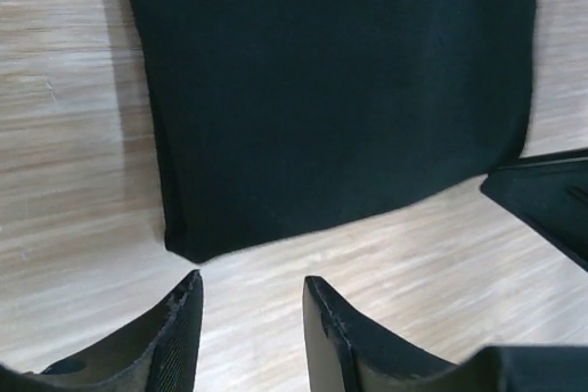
Input: How far do I need to slide sideways to line up with the black cloth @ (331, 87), in inches? A rough figure will do. Positive means right.
Output: +1
Input: Distance from the jaw tips to the black cloth along the approach axis, in inches? A rough figure will do.
Output: 3
